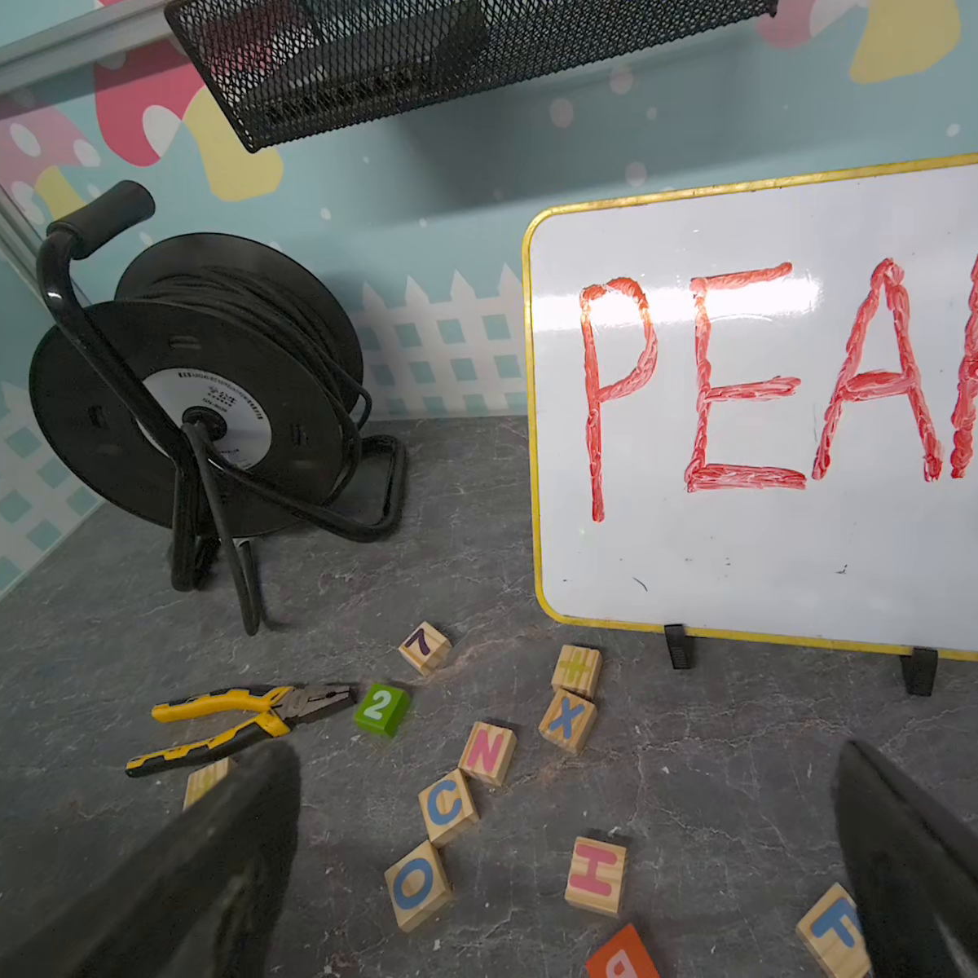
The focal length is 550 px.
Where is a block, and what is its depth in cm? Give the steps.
Position in the image: (413, 881)
Opposite edges: (393, 905), (442, 868)
Apparent size = √((442 − 393)² + (905 − 868)²) = 61 px
Real size ≈ 3.5 cm
Depth = focal length × real size ÷ apparent size = 550 × 3.5 ÷ 61 = 31.6 cm
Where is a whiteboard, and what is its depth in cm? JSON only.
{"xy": [881, 558], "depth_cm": 35.4}
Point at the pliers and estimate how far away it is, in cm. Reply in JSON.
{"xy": [294, 704], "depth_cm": 42.8}
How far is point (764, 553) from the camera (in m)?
0.373
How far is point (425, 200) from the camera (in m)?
0.576
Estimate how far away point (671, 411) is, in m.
0.375
